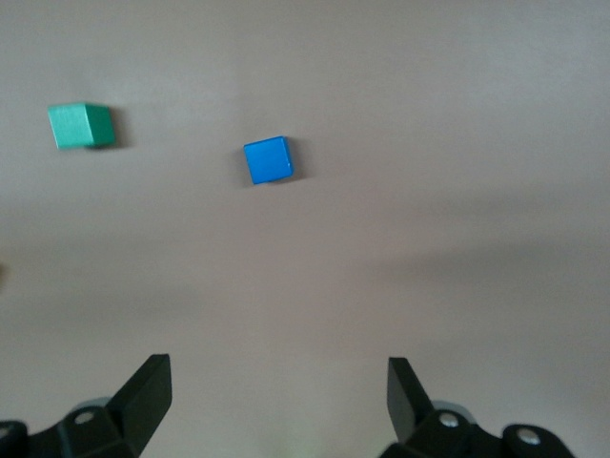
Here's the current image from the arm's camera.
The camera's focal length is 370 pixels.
To separate the green cube at column 83, row 125 from the blue cube at column 268, row 159 by inserting the gripper between them, on which side of the blue cube at column 268, row 159 does it enter in the image, left or right?
A: right B: left

B

If this photo were flipped top-to-bottom, which side of the blue cube at column 268, row 159 would the green cube at column 83, row 125 be on: left or right?
A: left B: right

A

